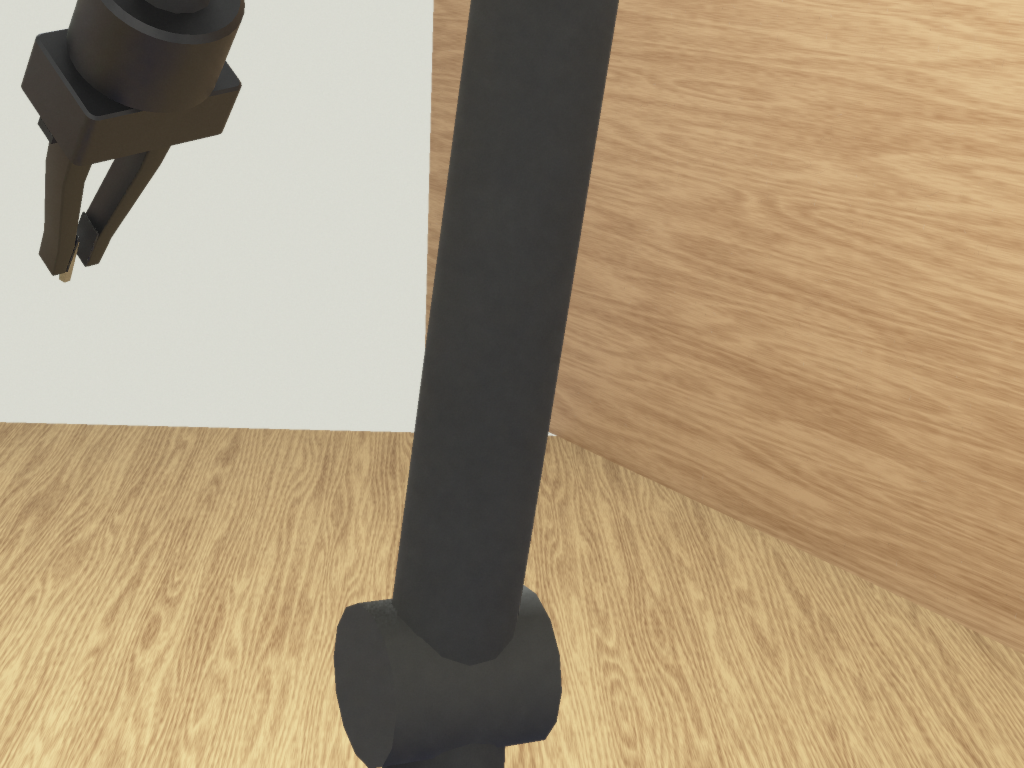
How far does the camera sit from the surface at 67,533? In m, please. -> The depth is 4.33 metres.
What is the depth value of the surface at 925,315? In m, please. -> Depth: 3.97 metres.
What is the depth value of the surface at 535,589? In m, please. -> The surface at 535,589 sits about 4.07 metres away.
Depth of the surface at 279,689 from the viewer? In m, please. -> 3.51 metres or so.
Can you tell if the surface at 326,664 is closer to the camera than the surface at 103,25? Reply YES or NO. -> NO.
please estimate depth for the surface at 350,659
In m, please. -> It's 0.65 metres away.
